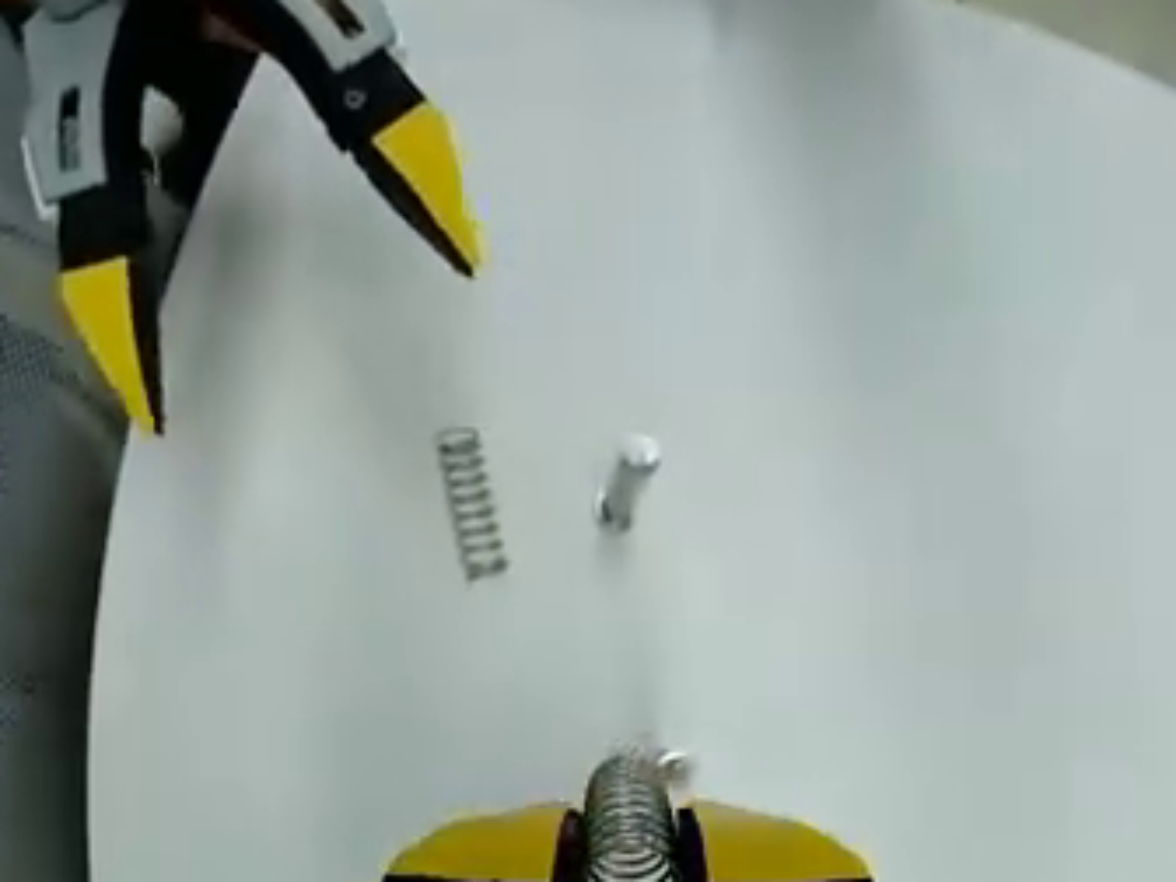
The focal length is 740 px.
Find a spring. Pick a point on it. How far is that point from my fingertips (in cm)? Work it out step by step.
Where the fingertips would meet: at (623, 831), depth ≈ 12.5 cm
Spring: at (477, 533), depth ≈ 25.6 cm
Ahead = object depth - fingertip depth = 25.6 - 12.5 = 13.1 cm
Right of the fingertips ≈ -4.7 cm
Down from the fingertips ≈ -4.7 cm
Distance = sqrt(ahead^2 + right^2 + down^2) = sqrt(13.1^2 + (-4.7)^2 + (-4.7)^2) = 14.7 cm
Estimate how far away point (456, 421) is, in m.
0.270
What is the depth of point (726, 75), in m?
0.357
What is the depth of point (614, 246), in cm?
30.5
